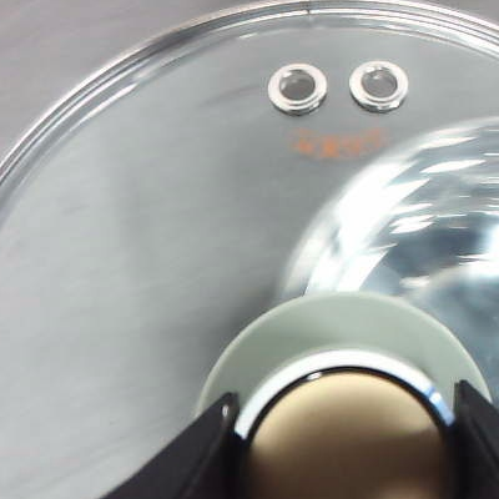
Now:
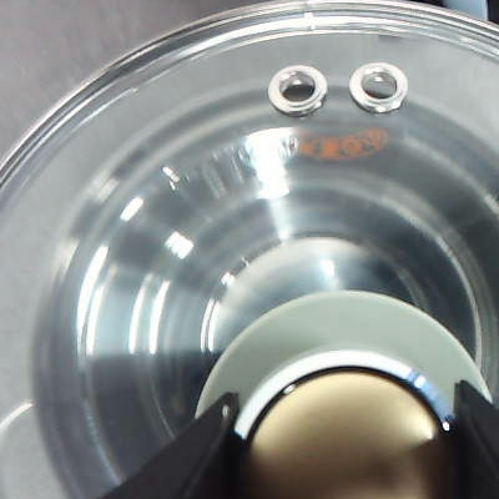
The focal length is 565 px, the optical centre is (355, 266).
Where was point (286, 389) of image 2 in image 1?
moved
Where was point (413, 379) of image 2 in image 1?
moved
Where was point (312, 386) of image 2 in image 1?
moved
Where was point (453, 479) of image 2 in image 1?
on the gripper
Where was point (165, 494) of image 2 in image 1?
on the gripper
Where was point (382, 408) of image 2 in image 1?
moved
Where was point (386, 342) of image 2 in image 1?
moved
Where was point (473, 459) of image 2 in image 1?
on the gripper
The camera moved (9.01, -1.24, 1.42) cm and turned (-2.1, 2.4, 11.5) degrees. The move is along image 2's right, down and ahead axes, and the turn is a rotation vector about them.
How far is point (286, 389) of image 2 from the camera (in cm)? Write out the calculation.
Match in image 1: it moved, so can't triangulate
Depth by eye ≈ 9.6 cm
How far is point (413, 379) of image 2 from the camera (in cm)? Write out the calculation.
Match in image 1: it moved, so can't triangulate
Depth by eye ≈ 9.7 cm
